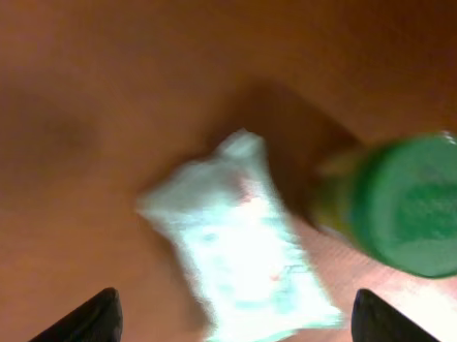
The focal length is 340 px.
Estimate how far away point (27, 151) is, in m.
0.203
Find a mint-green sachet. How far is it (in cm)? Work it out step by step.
Position in the image: (213, 210)
Endpoints: (193, 162), (274, 340)
Size in the image = sqrt((274 - 193)**2 + (340 - 162)**2) = 196 px
Actual size ~ 11.8 cm
Distance = focal length * actual size / size in the image = 340 * 11.8 / 196 = 20.5 cm
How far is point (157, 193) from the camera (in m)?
0.210
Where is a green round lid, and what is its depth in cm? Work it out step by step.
Position in the image: (429, 190)
Endpoints: (406, 271), (452, 136)
Size in the image = sqrt((452 - 406)**2 + (271 - 136)**2) = 143 px
Actual size ~ 6.1 cm
Distance = focal length * actual size / size in the image = 340 * 6.1 / 143 = 14.5 cm
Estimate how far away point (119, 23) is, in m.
0.206
